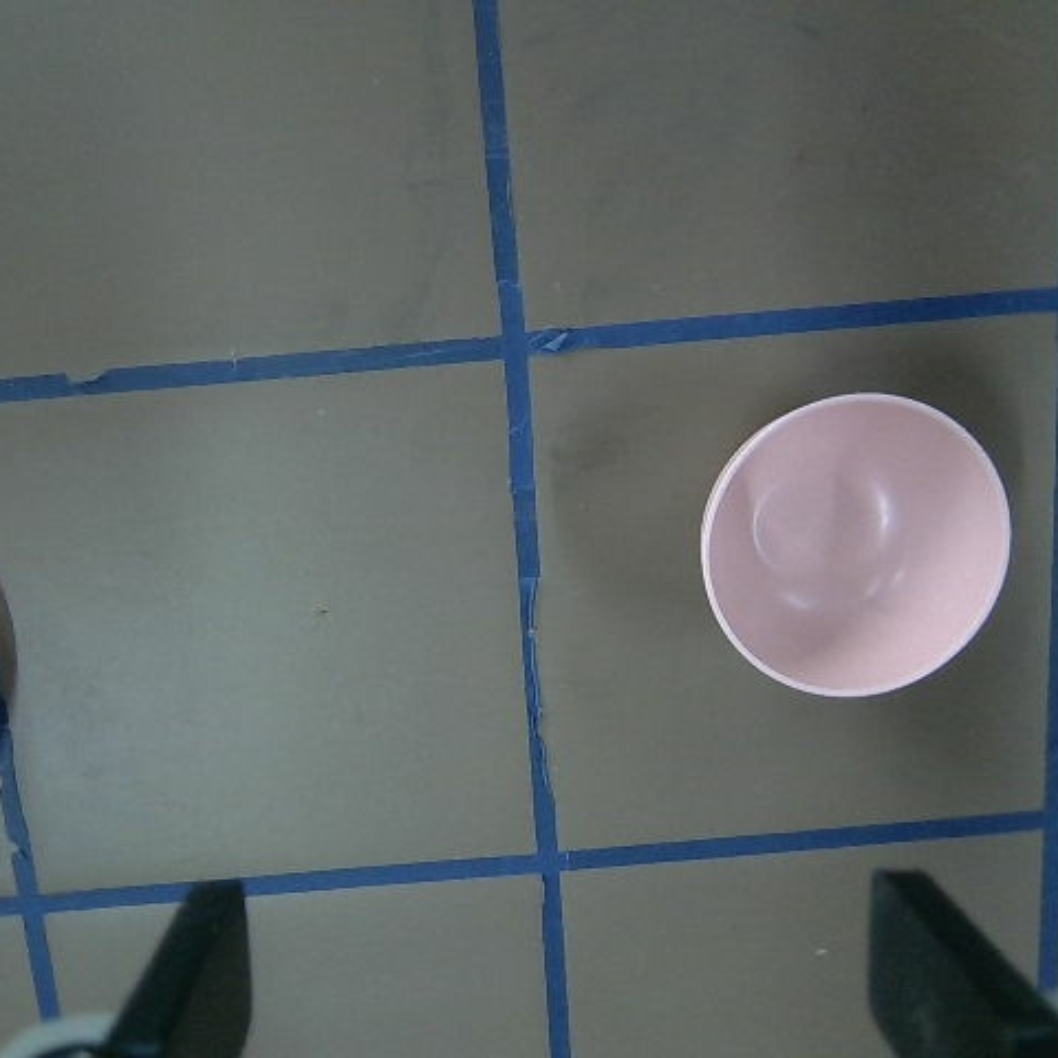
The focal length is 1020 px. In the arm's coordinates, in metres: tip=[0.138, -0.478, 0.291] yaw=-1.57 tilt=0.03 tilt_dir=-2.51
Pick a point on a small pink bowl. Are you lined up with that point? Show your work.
Small pink bowl: at (856, 527)
Where the gripper would land: (499, 583)
Error right in the picture ≈ 0.153 m
Error up in the picture ≈ 0.021 m
Picture right, in the arm's axes = (cos(yaw), sin(yaw)) = (cos(-1.57), sin(-1.57)) = (0.001, -1.000)
Picture up, in the arm's axes = (-sin(yaw), cos(yaw)) = (1.000, 0.001)
Move = error right * picture right + error up * picture up = 0.153 * (0.001, -1.000) + 0.021 * (1.000, 0.001) = (0.021, -0.153) m
Goal = tip + move = (0.138, -0.478) + (0.021, -0.153) = (0.159, -0.631) m
Distance to move = sqrt(0.021^2 + (-0.153)^2) = 0.154 m
Lined up (within 0.02 m)? 0.154 >= 0.02, so no
